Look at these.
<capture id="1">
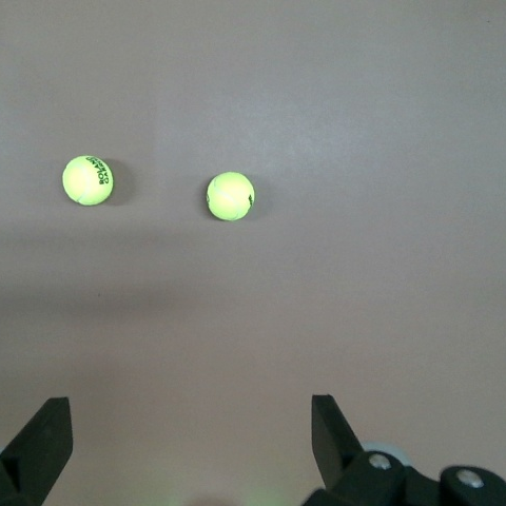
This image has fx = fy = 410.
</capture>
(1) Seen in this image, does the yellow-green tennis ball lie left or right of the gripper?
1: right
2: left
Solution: 2
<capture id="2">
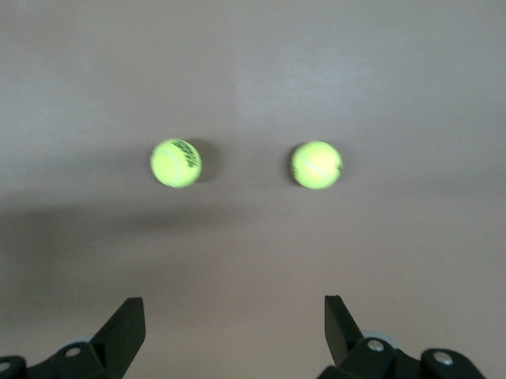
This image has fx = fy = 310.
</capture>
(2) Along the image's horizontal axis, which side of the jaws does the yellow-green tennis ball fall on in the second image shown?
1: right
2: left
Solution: 2
